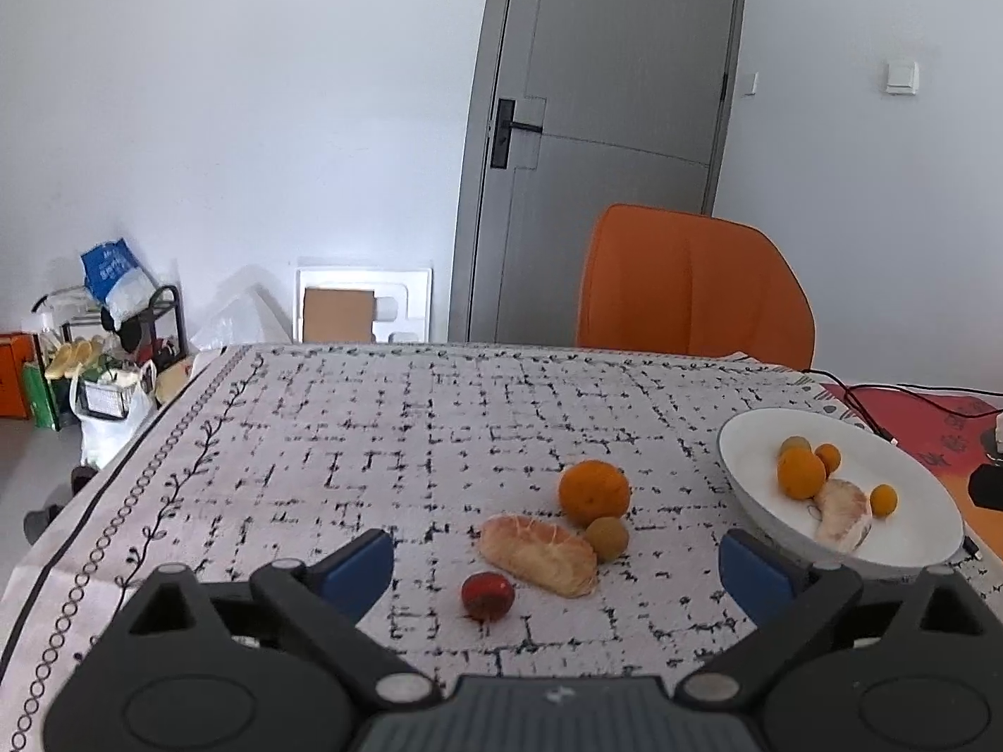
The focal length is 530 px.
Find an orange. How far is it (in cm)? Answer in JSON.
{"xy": [593, 491], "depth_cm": 30.9}
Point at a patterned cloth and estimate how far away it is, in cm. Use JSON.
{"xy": [287, 450], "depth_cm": 34.2}
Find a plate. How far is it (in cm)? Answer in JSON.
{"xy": [922, 535], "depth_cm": 31.9}
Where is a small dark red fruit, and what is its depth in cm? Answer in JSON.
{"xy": [487, 593], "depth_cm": 23.8}
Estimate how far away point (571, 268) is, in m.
1.78
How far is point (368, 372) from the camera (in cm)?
47.2
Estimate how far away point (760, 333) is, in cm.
90.9
